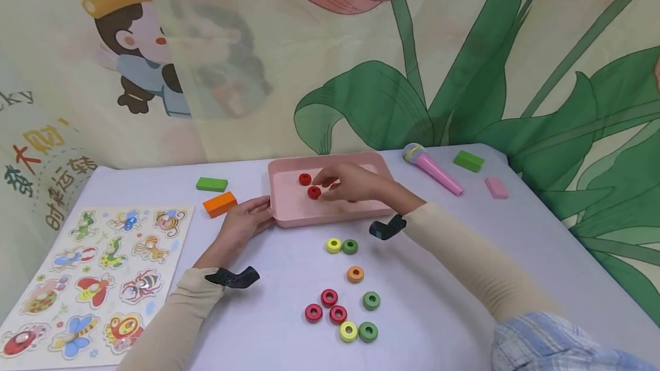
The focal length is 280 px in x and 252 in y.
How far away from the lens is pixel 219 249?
43.8 centimetres

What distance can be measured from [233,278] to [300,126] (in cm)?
38.4

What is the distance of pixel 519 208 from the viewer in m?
0.636

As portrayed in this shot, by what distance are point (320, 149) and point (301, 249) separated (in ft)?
0.953

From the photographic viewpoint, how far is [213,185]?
611 mm

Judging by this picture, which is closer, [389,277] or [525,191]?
[389,277]

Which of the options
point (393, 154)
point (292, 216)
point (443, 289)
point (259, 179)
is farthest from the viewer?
point (393, 154)

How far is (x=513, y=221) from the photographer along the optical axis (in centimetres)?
60.8

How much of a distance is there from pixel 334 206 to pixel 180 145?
1.237 feet

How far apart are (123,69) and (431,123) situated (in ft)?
2.114

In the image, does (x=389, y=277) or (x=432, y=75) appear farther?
(x=432, y=75)

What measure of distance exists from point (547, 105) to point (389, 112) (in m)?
0.352

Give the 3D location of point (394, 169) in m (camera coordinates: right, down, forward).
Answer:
(0.159, -0.045, 0.707)

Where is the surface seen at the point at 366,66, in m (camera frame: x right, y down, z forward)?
(0.071, -0.259, 0.551)

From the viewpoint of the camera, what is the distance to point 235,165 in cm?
69.6

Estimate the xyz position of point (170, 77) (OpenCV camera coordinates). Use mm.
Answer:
(-292, -219, 506)

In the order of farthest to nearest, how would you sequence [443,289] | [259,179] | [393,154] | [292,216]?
[393,154], [259,179], [292,216], [443,289]

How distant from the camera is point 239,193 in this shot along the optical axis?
62.7 cm

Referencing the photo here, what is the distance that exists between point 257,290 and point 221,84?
0.420 metres

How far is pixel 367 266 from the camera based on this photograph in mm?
524

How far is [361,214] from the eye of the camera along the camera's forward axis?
608mm

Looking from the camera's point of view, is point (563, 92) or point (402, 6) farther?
point (563, 92)

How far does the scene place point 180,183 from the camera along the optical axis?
25.02 inches
